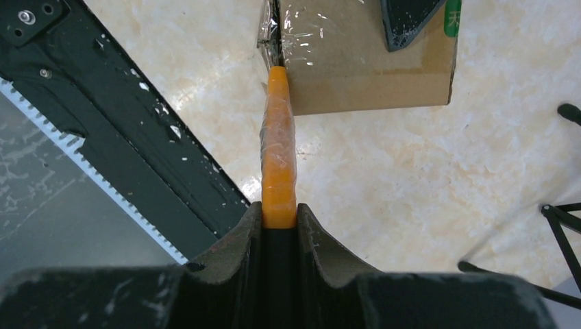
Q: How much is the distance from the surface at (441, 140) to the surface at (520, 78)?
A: I'd say 13.1 centimeters.
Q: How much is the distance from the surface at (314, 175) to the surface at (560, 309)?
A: I'd say 53.8 centimeters.
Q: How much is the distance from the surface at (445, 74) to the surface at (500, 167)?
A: I'd say 32.3 centimeters.
